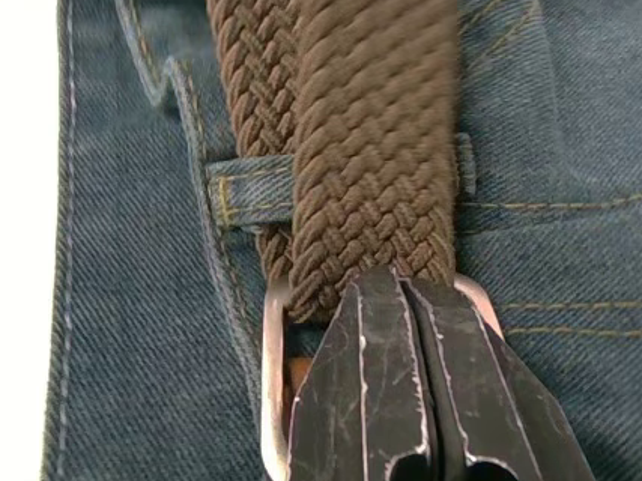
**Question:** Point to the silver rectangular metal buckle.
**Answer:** [275, 378]

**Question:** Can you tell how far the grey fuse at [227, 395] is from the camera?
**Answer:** Grey fuse not found

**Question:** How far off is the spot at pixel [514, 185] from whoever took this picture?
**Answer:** About 11.4 cm

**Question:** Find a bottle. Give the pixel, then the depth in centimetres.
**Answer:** Can't see any bottle

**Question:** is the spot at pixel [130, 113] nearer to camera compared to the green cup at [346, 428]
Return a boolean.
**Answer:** Not in frame

